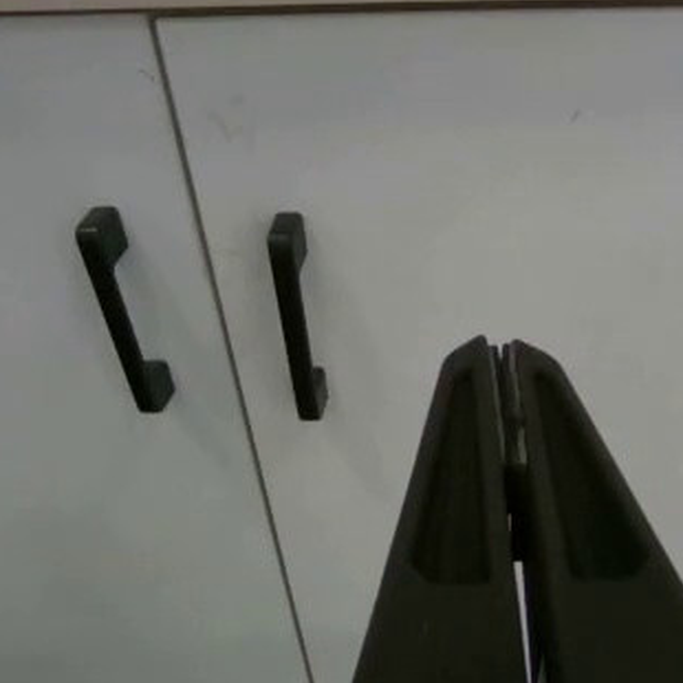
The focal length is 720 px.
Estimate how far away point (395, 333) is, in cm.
35.6
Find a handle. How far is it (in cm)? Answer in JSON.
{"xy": [104, 245], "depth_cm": 29.3}
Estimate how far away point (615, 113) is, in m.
0.282
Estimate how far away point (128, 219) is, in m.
0.315
